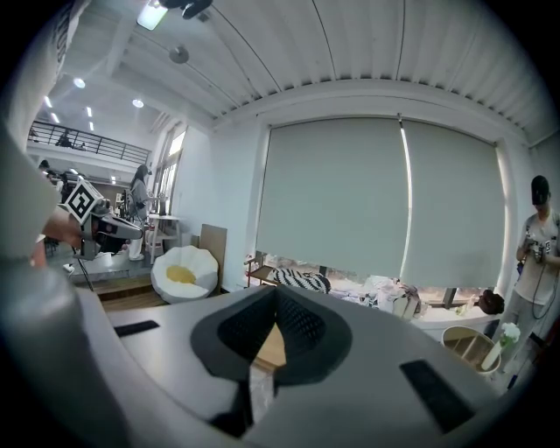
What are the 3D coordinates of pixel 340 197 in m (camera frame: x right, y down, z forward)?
(0.664, -0.264, 1.300)

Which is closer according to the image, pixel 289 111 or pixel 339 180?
pixel 339 180

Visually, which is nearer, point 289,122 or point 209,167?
point 289,122

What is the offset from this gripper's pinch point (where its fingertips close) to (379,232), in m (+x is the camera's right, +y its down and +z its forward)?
(1.012, 0.045, 1.013)

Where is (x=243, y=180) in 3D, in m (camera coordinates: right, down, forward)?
(-0.438, -0.541, 1.644)

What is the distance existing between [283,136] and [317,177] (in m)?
0.790

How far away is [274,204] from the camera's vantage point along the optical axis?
65.27 inches

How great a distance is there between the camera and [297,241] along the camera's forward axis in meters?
1.504

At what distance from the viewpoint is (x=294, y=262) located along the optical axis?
68.12 inches

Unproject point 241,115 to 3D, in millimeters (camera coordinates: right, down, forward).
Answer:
(-531, -1595, 1633)

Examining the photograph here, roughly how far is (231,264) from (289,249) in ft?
2.682

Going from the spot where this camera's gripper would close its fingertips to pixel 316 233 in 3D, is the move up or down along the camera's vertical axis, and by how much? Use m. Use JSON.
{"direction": "down", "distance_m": 0.065}

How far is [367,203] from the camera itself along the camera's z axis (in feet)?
3.858

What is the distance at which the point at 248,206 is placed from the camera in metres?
1.591

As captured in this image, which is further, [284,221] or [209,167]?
[209,167]

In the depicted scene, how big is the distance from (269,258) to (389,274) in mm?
1509

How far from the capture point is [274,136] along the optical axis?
1.694 m

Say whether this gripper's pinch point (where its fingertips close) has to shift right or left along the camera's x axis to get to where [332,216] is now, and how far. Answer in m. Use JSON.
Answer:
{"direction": "right", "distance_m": 0.591}

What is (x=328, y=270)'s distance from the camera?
1448 mm

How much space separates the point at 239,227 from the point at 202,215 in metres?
0.869

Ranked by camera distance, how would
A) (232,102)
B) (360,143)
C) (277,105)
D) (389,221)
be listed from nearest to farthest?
(389,221) → (360,143) → (277,105) → (232,102)

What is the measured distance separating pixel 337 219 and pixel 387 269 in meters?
0.742

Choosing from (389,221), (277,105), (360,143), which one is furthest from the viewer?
(277,105)

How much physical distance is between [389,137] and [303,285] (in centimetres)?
174.9

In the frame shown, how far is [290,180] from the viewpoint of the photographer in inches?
61.76

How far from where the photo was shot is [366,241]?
1.176 m

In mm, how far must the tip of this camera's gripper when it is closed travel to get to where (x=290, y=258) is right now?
1490
